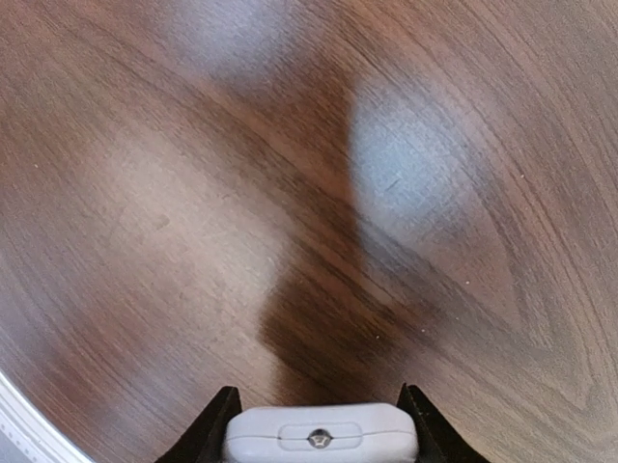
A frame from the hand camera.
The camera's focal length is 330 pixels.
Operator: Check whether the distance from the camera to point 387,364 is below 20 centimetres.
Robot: yep
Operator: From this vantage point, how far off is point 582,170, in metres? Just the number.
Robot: 0.085
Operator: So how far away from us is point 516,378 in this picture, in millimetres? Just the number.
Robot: 108
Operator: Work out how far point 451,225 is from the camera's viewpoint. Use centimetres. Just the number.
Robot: 9.5
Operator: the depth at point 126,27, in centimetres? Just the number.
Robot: 8.6
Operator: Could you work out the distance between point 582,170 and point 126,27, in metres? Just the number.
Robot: 0.166
